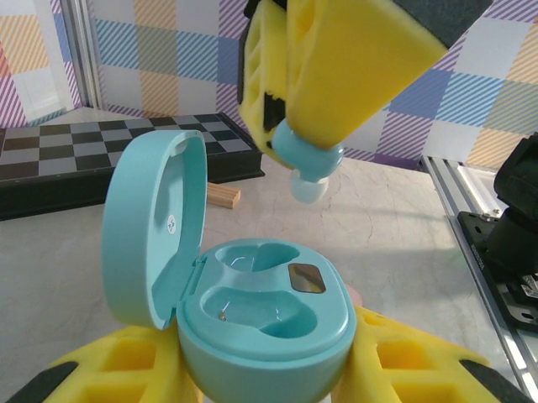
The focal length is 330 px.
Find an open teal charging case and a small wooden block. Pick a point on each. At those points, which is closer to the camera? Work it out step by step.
Open teal charging case: pixel (265, 311), depth ≈ 7.4 cm
Small wooden block: pixel (222, 194), depth ≈ 43.8 cm
Comparison: 7.4 < 43.8
Closer to the camera: open teal charging case
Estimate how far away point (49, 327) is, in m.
0.269
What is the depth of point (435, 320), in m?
0.318
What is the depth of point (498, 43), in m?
0.548
